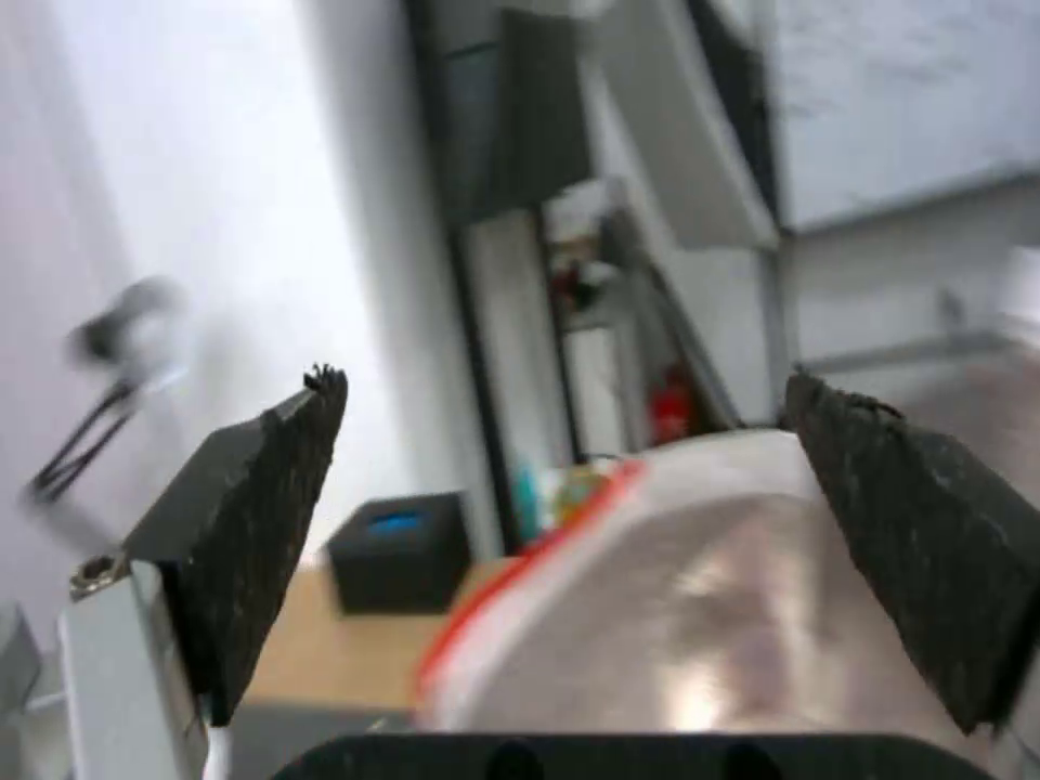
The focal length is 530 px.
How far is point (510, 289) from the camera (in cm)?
127.9
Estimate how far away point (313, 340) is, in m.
0.87
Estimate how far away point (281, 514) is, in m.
0.10
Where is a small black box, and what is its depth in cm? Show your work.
Pixel: (399, 556)
Opposite edges: (332, 566), (469, 549)
Size in the image = sqrt((469 - 332)^2 + (566 - 549)^2) = 138 px
Physical size: about 20.9 cm
Distance = focal length * physical size / size in the image = 530 * 20.9 / 138 = 80.3 cm
